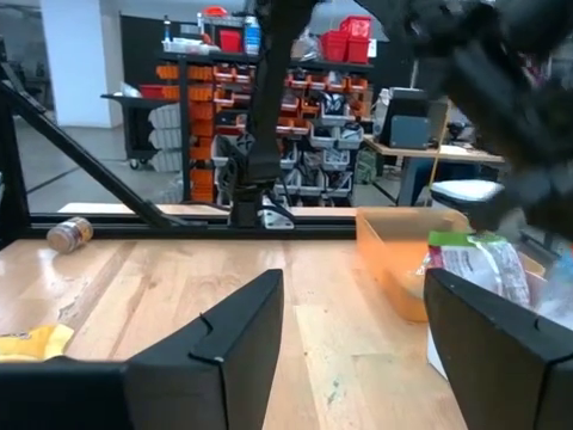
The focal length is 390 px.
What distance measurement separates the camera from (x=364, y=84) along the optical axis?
2.191 meters

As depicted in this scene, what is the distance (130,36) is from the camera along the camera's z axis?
3.742 m

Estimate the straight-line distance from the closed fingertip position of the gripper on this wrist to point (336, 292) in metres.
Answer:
0.421

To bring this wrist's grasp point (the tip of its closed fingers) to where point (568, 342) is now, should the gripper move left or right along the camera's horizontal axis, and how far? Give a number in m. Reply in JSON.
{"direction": "right", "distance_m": 0.028}

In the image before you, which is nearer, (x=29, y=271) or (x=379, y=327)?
(x=379, y=327)

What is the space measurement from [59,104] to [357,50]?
14.981 ft

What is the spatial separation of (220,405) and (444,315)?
0.057 metres

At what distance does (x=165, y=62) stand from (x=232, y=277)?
7.606ft

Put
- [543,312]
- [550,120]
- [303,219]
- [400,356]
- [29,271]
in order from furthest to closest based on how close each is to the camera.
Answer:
[303,219]
[29,271]
[400,356]
[543,312]
[550,120]

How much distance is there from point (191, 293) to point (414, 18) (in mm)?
400

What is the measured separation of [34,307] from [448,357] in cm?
50.3

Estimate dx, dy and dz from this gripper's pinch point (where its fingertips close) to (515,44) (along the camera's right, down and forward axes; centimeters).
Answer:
(15.5, -14.8, 16.9)

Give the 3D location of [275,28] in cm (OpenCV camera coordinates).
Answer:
(-1.4, -24.7, 50.9)

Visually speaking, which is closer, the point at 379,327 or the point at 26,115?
the point at 379,327

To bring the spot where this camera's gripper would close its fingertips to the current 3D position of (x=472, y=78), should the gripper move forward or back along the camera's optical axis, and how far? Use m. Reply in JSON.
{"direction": "forward", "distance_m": 0.192}

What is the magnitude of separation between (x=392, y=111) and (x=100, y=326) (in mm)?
2054

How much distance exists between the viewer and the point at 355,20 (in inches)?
81.82

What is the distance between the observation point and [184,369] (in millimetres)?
50

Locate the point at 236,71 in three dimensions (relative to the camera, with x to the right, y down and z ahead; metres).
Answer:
(-0.288, -0.853, 2.301)

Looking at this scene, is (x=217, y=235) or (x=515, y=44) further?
(x=217, y=235)

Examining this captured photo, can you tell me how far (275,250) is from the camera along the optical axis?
641 mm

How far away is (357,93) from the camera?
220.4cm

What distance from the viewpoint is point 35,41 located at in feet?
16.822

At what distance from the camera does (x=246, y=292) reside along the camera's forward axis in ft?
0.288

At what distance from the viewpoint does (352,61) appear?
7.013ft

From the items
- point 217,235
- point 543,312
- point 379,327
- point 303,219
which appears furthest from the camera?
point 303,219

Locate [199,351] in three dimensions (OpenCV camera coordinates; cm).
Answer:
(-1.4, 2.2, 6.2)
